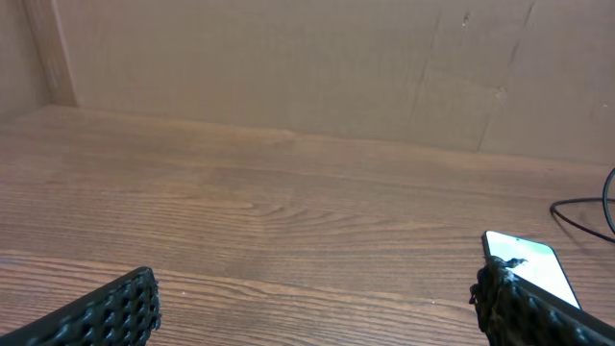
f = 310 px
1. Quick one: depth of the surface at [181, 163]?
47 centimetres
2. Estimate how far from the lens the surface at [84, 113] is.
60 centimetres
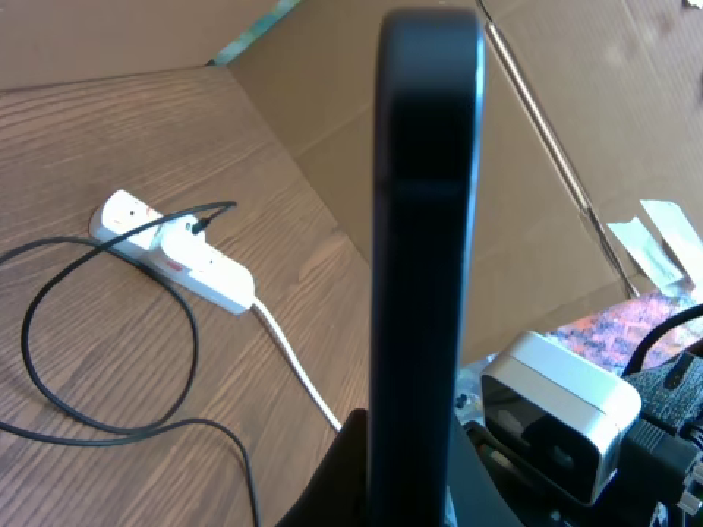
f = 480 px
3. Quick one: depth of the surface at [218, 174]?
74 centimetres
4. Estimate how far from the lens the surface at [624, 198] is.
85 centimetres
